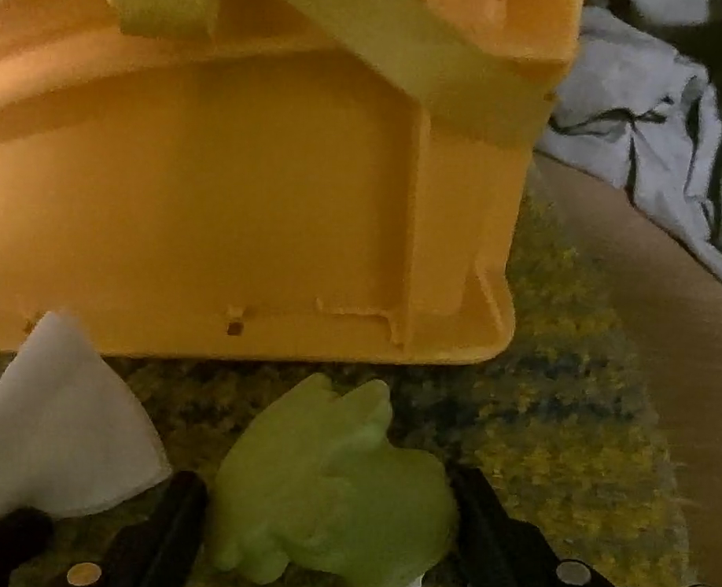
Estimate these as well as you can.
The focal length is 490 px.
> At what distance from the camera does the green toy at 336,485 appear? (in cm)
Approximately 8.8 cm
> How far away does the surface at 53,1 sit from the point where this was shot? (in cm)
Approximately 8.0 cm
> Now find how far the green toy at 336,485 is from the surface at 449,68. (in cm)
Approximately 8.5 cm
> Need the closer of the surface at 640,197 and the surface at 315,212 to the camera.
The surface at 315,212
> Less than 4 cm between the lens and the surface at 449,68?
No
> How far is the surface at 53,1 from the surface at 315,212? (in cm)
Approximately 9.3 cm
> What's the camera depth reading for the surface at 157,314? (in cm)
Approximately 16.8 cm
